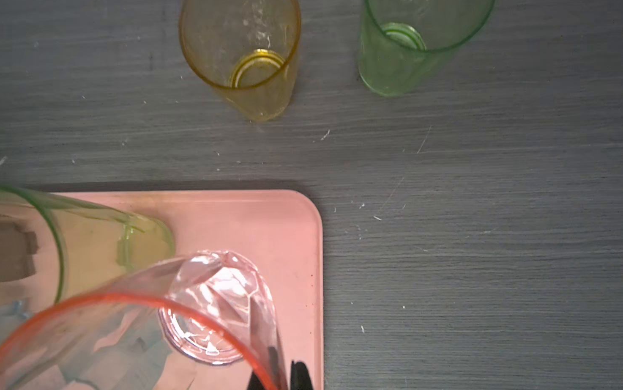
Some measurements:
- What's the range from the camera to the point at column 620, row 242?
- The point at column 620, row 242 has a depth from the camera of 27.0 centimeters.
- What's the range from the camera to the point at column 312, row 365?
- The point at column 312, row 365 has a depth from the camera of 25.7 centimeters.
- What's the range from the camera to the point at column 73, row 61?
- The point at column 73, row 61 has a depth from the camera of 28.8 centimeters.
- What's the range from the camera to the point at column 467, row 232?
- The point at column 467, row 232 has a depth from the camera of 27.1 centimeters.
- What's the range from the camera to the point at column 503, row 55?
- The point at column 503, row 55 has a depth from the camera of 28.5 centimeters.
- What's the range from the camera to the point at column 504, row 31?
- The point at column 504, row 31 has a depth from the camera of 28.7 centimeters.
